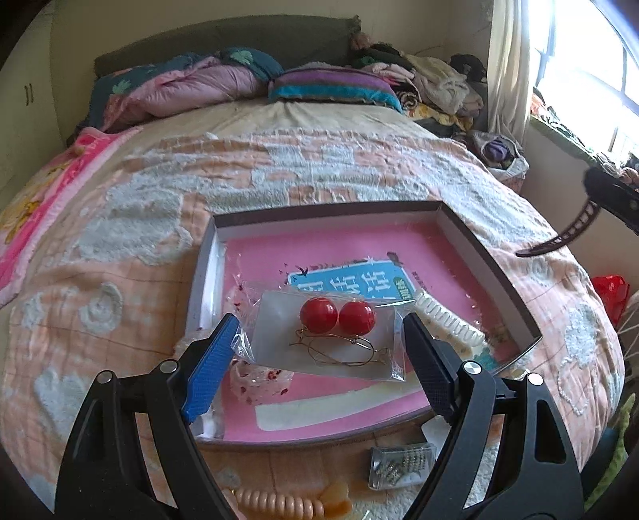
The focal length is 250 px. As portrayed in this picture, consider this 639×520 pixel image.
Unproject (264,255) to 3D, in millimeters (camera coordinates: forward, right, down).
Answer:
(263, -60, 1)

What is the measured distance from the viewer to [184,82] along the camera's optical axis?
2.574 feet

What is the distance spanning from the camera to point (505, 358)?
0.581 feet

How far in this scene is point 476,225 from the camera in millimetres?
326

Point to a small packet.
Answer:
(401, 464)

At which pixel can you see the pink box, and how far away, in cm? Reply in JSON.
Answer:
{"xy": [482, 253], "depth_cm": 24.3}

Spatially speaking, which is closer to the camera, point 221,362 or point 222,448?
point 221,362

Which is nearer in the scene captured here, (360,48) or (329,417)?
(329,417)

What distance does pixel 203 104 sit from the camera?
0.886m

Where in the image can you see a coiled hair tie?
(276, 502)

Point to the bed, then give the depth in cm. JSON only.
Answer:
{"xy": [120, 224], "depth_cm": 28.7}

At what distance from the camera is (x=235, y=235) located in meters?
0.271

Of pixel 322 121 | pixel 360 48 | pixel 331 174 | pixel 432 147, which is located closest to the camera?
pixel 331 174

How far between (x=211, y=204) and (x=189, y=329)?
0.216m

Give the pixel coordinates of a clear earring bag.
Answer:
(326, 340)

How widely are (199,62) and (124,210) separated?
3.384 ft

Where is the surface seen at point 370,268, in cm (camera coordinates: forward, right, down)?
(25.5, 5.5, 1.4)

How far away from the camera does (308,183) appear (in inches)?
14.86

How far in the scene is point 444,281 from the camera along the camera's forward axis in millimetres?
248

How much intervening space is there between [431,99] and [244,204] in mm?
1571

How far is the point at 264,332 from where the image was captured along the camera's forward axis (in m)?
0.110

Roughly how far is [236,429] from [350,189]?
344 mm
